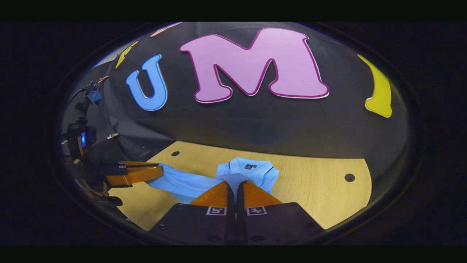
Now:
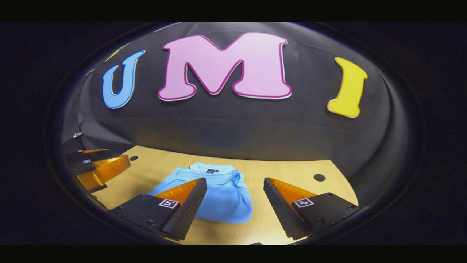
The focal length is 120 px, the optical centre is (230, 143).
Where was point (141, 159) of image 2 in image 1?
[183, 154]
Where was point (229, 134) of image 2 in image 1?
[269, 132]
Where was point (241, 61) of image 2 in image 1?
[272, 60]
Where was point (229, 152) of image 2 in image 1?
[269, 148]
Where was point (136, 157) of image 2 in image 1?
[178, 152]
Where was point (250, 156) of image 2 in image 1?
[289, 152]
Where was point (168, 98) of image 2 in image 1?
[205, 100]
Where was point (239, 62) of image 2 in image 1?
[270, 61]
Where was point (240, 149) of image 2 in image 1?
[280, 146]
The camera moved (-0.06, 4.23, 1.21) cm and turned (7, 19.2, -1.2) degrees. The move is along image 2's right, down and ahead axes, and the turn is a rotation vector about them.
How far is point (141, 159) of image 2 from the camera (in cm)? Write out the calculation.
Match in image 1: (183, 154)
Lens distortion: too large to triangulate
Depth ≈ 51.9 cm
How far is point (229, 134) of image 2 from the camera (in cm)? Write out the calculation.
Match in image 1: (269, 132)
Lens distortion: small
With the camera's turn undone = (269, 132) rotated by (-7, -19.2, 1.2) degrees = (227, 147)
Disparity in y = 147 − 134 = 13 px
Pixels from centre = 147 − 143 = 4 px
Depth = (focal length × move down − pixels from centre × move ahead) ÷ disparity = (120 × 4.23 − 4 × 1.21) ÷ 13 = (507.6 − 4.84) ÷ 13 = 502.76 ÷ 13 = 38.7 cm
